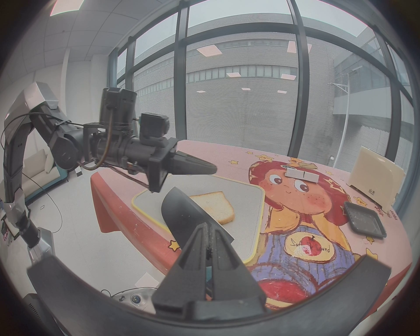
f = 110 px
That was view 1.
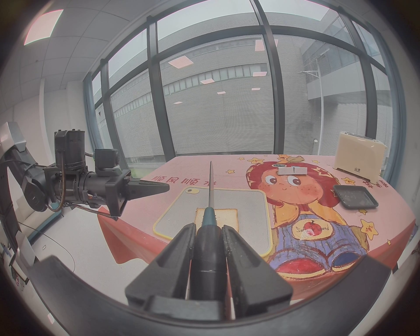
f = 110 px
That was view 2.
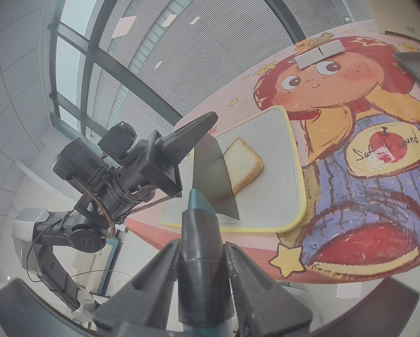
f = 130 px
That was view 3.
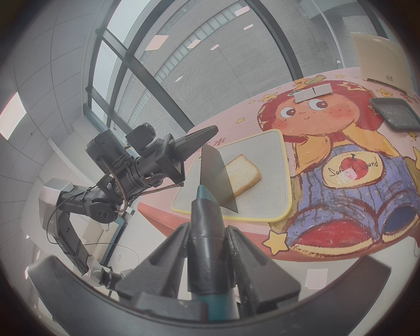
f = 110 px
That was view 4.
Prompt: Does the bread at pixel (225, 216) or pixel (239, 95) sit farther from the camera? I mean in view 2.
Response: pixel (239, 95)

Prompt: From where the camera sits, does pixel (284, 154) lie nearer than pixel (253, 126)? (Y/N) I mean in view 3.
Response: Y

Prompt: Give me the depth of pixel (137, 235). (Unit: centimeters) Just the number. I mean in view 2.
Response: 21.3

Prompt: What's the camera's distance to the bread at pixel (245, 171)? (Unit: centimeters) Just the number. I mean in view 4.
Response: 18.3

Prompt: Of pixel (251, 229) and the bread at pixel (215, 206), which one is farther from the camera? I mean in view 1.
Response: bread at pixel (215, 206)

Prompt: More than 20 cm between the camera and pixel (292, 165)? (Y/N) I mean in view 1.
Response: Y

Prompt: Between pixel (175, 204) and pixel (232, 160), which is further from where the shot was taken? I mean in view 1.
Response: pixel (232, 160)

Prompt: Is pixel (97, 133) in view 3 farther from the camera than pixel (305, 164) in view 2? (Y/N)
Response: Y

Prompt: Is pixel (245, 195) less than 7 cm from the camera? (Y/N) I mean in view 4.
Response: N

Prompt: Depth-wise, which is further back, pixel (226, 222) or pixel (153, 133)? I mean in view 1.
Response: pixel (226, 222)

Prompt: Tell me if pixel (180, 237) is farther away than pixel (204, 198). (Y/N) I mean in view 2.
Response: N

